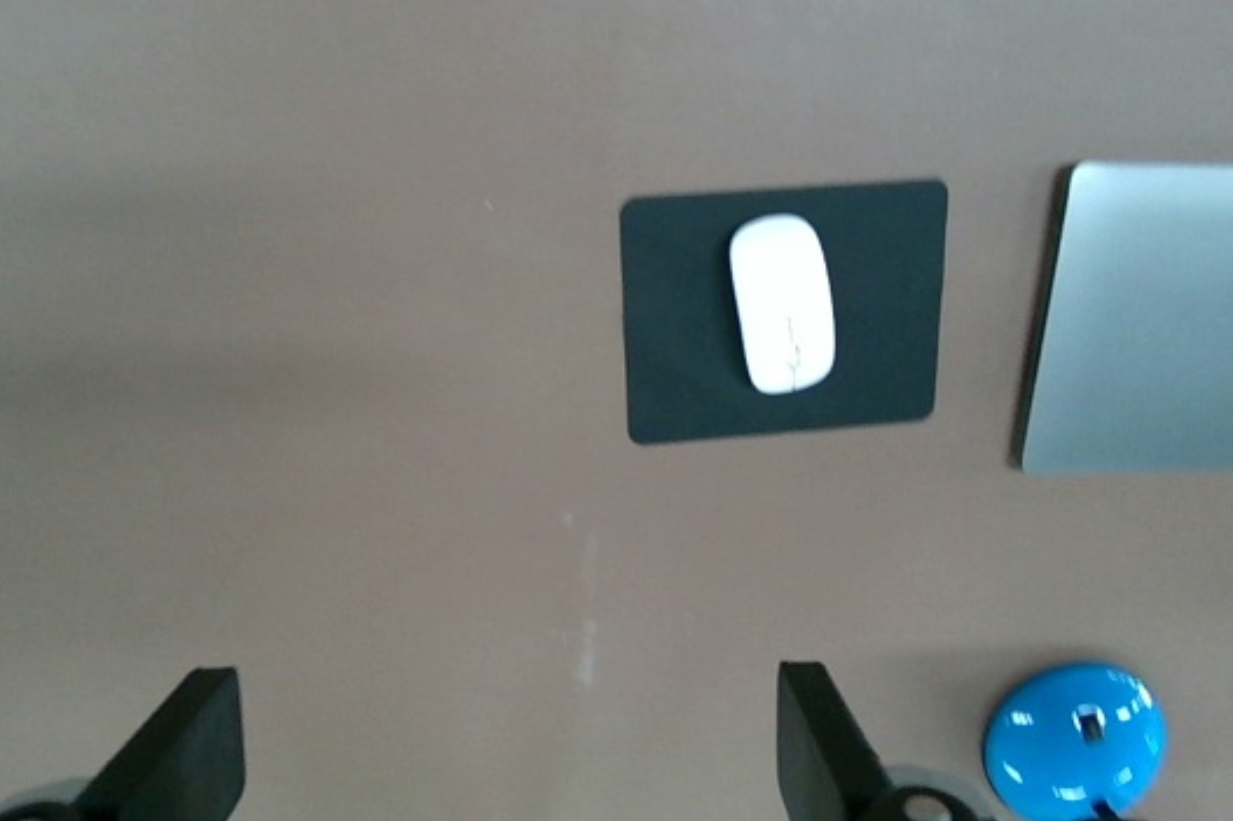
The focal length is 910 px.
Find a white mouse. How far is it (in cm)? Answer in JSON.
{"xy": [780, 274], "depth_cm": 54.4}
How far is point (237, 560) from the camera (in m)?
0.584
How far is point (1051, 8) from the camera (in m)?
0.528
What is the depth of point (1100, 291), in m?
0.574
